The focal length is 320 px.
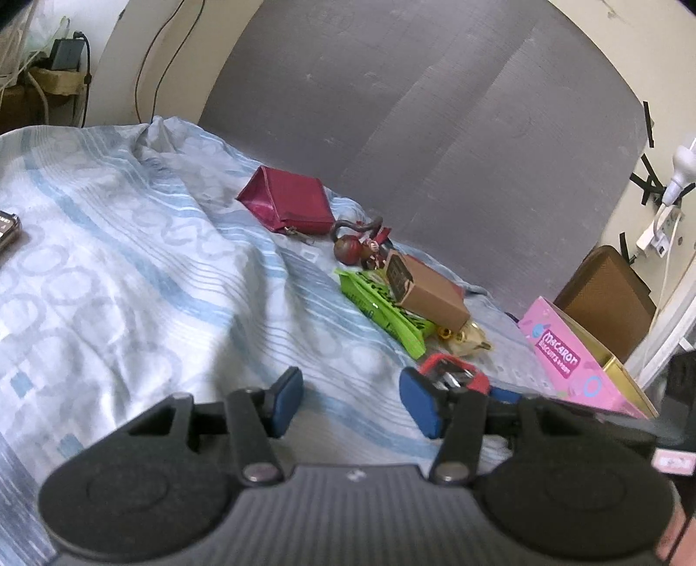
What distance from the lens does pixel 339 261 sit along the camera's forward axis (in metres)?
0.324

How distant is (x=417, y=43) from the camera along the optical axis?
398 mm

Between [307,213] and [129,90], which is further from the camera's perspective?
[129,90]

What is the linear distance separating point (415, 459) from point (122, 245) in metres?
0.210

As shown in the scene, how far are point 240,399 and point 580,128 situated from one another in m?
0.660

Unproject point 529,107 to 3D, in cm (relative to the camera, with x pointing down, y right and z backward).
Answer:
(-32.6, 29.9, -42.8)

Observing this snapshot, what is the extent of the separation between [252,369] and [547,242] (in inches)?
23.05

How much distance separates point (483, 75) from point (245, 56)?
0.400 meters

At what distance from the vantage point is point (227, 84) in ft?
1.440

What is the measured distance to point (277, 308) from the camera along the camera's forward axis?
192mm

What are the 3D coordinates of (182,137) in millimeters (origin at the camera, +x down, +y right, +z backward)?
(-236, -256, -385)

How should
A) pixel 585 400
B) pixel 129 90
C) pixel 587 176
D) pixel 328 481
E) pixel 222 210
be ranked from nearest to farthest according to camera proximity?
pixel 328 481 < pixel 222 210 < pixel 585 400 < pixel 129 90 < pixel 587 176

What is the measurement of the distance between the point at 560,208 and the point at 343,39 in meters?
0.487

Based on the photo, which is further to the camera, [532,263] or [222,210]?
[532,263]

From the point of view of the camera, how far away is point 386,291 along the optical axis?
10.39 inches

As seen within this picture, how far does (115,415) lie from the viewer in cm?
8.7

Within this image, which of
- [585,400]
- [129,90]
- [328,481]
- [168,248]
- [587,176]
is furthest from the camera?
[587,176]

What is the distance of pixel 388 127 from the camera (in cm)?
47.4

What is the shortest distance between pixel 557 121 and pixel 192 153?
1.964 ft

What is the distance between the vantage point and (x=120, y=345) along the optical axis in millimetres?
112

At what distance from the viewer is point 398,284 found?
26.2cm

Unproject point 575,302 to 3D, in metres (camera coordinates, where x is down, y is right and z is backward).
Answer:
(0.011, 0.462, -0.569)
